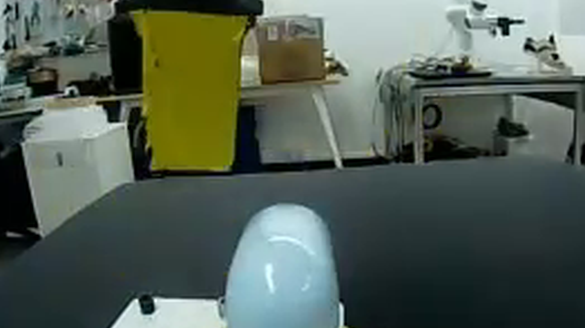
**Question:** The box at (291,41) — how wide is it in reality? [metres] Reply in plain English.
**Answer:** The box at (291,41): about 0.33 meters.

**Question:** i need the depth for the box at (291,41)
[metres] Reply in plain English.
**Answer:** Maybe 2.45 meters.

